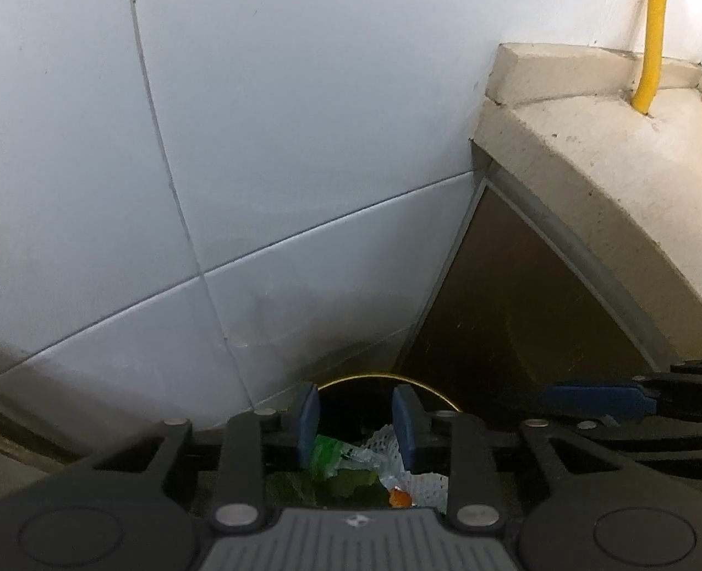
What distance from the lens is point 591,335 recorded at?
271mm

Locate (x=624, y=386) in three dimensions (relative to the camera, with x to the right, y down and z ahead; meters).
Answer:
(0.117, 0.043, 0.144)

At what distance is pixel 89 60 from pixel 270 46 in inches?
2.98

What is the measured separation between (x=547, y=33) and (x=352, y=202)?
189 mm

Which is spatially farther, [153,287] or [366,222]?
[366,222]

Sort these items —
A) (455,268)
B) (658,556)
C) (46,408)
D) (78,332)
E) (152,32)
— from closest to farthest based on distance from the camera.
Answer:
(658,556) < (152,32) < (78,332) < (46,408) < (455,268)

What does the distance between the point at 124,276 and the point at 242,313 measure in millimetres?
103

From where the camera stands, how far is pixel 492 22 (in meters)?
0.20

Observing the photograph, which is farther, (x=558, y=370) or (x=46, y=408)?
(x=558, y=370)

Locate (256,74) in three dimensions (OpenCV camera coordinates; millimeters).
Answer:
(-41, -91, 158)

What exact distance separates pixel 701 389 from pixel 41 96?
281 mm

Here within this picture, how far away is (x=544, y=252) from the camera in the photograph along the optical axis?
287mm

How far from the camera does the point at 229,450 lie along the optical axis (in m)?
0.08

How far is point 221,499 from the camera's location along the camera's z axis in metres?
0.06

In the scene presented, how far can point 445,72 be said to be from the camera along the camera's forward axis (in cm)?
21.3

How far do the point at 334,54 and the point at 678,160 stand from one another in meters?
0.29

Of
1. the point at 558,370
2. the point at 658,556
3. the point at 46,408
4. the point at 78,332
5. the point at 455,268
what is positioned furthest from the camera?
the point at 455,268

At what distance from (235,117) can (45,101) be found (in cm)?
8.6

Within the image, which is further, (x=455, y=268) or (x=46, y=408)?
(x=455, y=268)

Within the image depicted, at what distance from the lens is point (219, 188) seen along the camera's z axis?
19.6 centimetres

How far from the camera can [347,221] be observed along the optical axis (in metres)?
0.28

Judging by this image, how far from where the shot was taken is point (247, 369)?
0.35 metres

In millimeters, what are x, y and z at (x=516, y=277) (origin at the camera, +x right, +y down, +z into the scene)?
(140, -7, 328)
